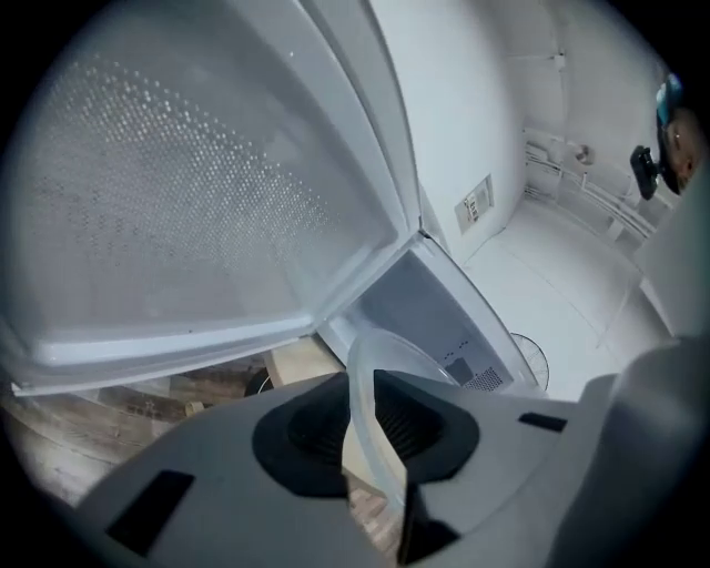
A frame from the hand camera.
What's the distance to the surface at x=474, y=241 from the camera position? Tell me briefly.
I'd estimate 66.4 inches.
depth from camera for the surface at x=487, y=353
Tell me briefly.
I'd say 11.9 inches.
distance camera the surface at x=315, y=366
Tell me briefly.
Close to 9.8 inches.
